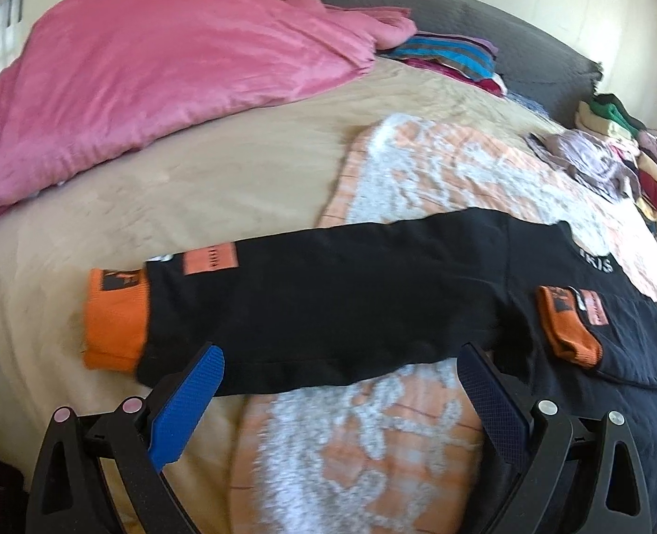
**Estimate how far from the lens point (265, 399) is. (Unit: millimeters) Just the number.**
149

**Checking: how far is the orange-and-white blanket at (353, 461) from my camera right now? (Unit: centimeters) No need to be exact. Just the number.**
13

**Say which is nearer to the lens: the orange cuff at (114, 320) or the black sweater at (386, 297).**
orange cuff

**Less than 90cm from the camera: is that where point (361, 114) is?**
Yes.

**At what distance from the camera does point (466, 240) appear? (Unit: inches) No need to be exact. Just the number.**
10

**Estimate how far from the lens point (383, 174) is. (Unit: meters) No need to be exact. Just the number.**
0.33

